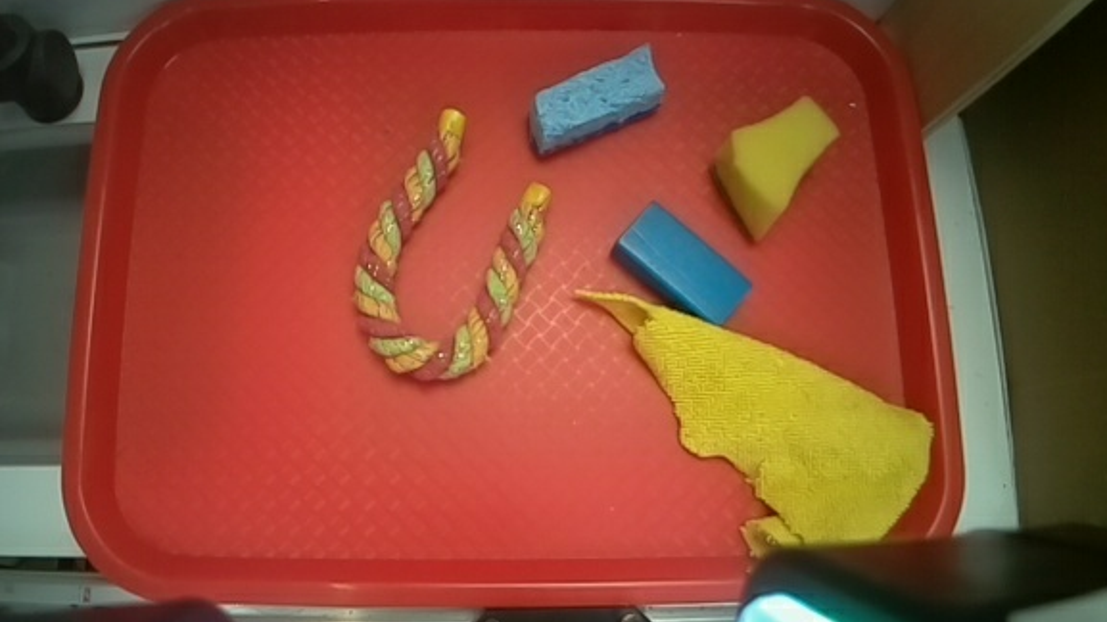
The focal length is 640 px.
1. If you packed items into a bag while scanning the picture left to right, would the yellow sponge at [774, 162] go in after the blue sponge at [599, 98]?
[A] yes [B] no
A
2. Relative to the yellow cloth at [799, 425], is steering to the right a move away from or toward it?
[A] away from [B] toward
B
